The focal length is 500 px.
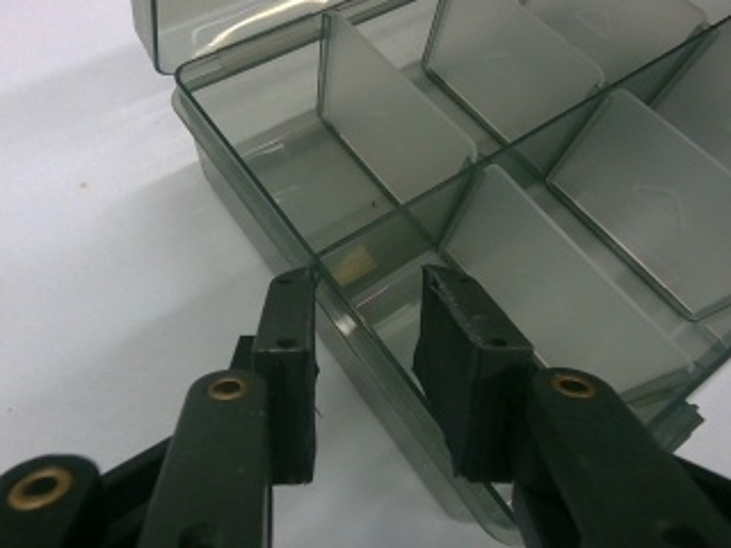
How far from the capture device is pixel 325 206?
159mm

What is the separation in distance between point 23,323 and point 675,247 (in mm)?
183

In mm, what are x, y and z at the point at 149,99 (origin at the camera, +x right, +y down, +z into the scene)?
(-78, -63, 173)

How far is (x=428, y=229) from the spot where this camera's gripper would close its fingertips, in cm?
2.7

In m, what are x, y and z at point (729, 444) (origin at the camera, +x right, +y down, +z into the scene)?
(0.097, 0.045, 0.139)

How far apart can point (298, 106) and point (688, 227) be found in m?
0.12

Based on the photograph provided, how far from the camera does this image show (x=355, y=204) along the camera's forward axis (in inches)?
6.33

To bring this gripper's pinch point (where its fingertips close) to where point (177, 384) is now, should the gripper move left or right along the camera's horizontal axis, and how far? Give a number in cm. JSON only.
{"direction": "left", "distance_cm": 5.2}

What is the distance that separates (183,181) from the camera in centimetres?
15.9

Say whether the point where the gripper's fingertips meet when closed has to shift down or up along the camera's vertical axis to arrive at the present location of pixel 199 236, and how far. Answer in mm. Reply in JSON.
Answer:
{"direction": "up", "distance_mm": 19}

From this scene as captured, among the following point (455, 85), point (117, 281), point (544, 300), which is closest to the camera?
point (544, 300)

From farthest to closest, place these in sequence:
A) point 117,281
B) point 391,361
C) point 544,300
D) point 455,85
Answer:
point 455,85
point 117,281
point 544,300
point 391,361

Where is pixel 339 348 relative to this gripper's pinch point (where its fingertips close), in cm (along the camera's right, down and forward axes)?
(-0.8, 1.1, 1.3)

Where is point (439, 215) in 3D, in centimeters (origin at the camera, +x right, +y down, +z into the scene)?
(1.8, -1.4, 12.3)

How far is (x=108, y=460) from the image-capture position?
12.0 cm

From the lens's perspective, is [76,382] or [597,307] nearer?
[597,307]

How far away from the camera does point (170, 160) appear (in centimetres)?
16.2

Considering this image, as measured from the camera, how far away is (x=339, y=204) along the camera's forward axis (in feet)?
0.53

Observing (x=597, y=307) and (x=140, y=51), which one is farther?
(x=140, y=51)

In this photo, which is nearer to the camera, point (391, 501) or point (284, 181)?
point (391, 501)

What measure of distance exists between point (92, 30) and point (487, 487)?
0.21 meters

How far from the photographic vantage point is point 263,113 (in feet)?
0.51

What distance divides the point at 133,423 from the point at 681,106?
19.5cm

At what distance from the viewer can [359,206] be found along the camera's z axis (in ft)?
0.53

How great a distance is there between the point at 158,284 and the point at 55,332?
0.100ft

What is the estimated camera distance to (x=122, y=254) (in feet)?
0.48

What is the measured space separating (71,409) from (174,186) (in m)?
0.07
